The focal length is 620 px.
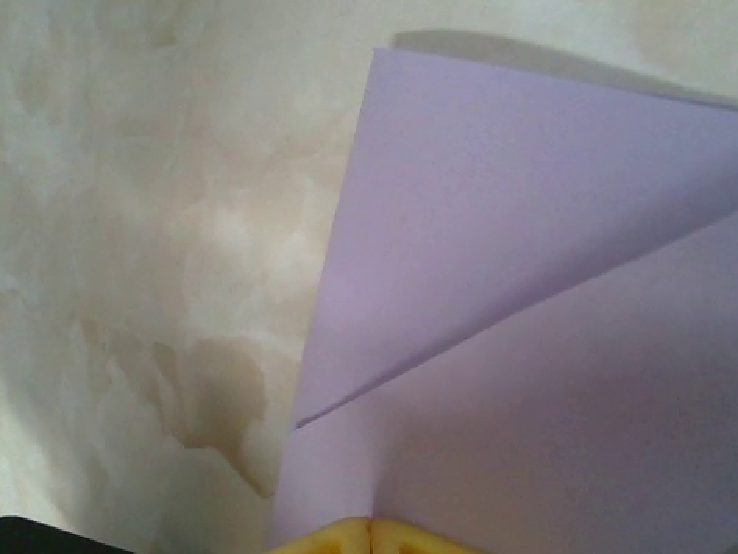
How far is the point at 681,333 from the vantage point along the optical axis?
0.065 metres

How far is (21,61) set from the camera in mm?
185

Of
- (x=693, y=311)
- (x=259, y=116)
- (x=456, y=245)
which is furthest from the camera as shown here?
(x=259, y=116)

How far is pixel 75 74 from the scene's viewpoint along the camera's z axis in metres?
0.162

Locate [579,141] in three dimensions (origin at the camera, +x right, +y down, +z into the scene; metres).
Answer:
(0.025, -0.016, 0.075)

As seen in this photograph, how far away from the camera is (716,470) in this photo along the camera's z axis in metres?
0.063

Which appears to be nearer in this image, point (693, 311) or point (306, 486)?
point (693, 311)

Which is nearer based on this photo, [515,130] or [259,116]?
[515,130]

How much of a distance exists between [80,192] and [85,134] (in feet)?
0.049

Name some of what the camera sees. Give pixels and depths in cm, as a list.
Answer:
- paper (568, 376): 7.1 cm

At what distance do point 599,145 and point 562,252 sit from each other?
13 mm

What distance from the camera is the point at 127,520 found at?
0.149 m

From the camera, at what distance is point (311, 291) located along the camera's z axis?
0.105 meters

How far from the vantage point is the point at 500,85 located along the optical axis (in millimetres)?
82

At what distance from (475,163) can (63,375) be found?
140mm

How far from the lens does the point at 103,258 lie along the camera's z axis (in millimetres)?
154

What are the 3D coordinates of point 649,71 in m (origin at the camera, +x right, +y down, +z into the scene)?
(0.031, -0.023, 0.070)

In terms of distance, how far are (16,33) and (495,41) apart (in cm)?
16.5
